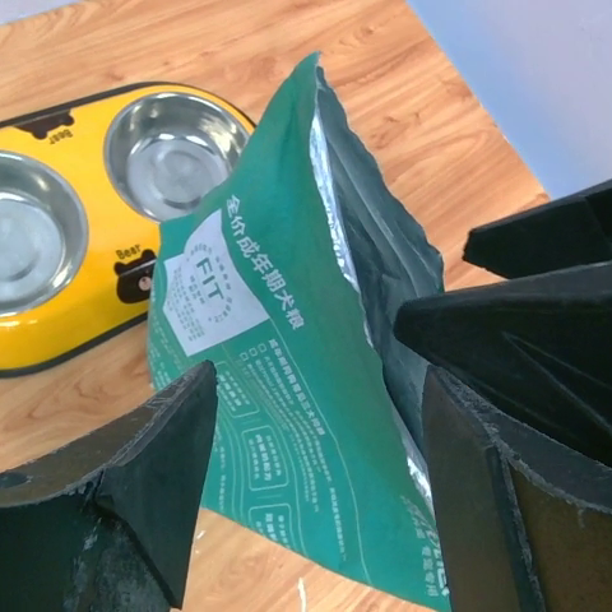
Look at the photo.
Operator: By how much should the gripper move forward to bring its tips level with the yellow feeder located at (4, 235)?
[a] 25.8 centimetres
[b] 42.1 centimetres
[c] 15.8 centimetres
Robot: a
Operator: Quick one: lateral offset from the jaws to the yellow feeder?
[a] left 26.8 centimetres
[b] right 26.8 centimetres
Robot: a
